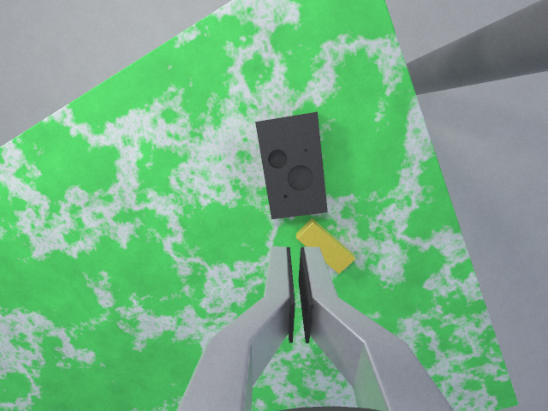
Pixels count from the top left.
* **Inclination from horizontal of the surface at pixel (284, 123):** 0°
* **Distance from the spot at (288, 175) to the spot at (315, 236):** 9.8cm
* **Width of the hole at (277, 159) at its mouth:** 2.5cm
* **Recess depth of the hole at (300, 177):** 0.7cm
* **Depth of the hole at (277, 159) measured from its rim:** 1.3cm
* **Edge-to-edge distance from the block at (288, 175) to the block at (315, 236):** 1.4cm
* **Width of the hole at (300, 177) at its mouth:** 3.4cm
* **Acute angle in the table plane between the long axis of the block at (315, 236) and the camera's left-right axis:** 41°
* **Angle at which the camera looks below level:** 72°
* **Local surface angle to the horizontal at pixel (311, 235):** 0°
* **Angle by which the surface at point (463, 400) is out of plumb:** 90°
